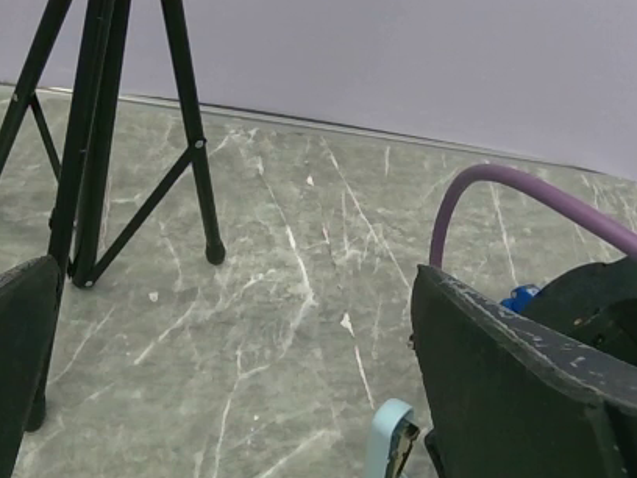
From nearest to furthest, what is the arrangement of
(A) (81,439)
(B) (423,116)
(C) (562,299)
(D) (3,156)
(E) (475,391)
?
1. (E) (475,391)
2. (C) (562,299)
3. (A) (81,439)
4. (D) (3,156)
5. (B) (423,116)

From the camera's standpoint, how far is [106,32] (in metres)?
0.30

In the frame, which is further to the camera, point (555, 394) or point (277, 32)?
point (277, 32)

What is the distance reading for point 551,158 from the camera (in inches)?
36.31

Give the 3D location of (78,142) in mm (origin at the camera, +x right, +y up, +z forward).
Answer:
(-134, 54, 328)

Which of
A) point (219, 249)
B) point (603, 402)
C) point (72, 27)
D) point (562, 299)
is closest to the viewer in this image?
point (603, 402)

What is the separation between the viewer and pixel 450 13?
721 mm

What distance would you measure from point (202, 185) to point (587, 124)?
24.78 inches

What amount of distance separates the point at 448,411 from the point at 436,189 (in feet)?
2.17

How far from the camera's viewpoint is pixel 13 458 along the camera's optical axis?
0.400 ft

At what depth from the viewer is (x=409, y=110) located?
81.7 cm

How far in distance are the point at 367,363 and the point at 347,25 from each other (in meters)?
0.39

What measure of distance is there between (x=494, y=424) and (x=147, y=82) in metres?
0.69

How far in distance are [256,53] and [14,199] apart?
12.96 inches

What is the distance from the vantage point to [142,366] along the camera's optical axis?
18.57 inches

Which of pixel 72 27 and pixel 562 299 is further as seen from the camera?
pixel 72 27

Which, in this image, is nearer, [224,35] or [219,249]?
[219,249]

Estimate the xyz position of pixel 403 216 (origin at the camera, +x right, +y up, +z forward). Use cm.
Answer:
(9.6, 2.7, 71.1)

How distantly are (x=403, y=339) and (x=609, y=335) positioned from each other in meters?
0.31

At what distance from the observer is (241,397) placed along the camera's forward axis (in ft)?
1.59

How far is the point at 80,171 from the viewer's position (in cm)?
33.7

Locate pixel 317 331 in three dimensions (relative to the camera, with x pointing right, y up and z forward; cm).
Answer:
(-0.2, -8.2, 55.4)

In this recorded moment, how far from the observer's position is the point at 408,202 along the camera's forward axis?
0.73m
